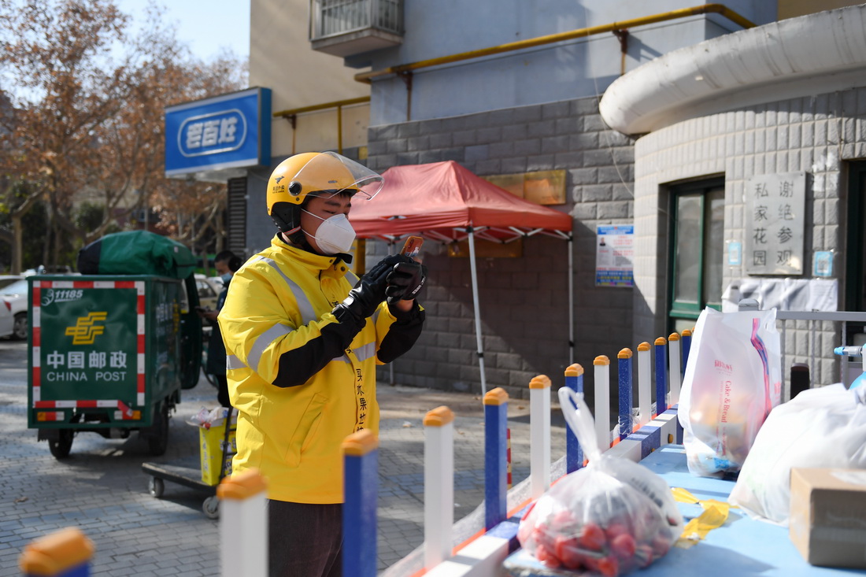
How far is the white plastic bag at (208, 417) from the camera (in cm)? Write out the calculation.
Edges: (186, 420), (237, 416)
True size ≈ 38.0 cm
Apparent size = √((237 - 186)² + (420 - 416)²) = 51 px
Focal length ≈ 730 px
Distance = focal length · true size / apparent size = 730 · 38.0 / 51 = 543.9 cm
